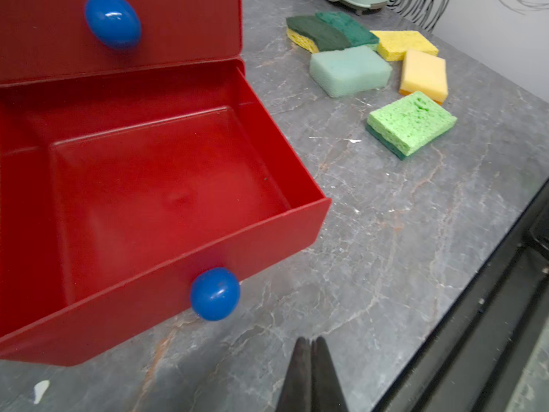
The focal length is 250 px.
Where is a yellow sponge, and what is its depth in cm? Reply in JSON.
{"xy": [395, 41], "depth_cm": 47.9}
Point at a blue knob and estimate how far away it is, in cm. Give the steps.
Pixel: (113, 20)
Edge pixels: (97, 37), (129, 4)
Span in pixels = sqrt((129 - 97)^2 + (37 - 4)^2) = 46 px
True span: about 2.9 cm
Depth = focal length * true span / span in pixels = 250 * 2.9 / 46 = 15.8 cm
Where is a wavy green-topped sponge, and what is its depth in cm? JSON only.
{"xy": [410, 121], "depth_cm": 33.5}
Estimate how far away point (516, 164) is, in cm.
35.4
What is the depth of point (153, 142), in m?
0.267
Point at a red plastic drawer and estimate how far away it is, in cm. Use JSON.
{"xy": [156, 183], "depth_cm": 24.1}
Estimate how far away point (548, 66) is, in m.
0.485
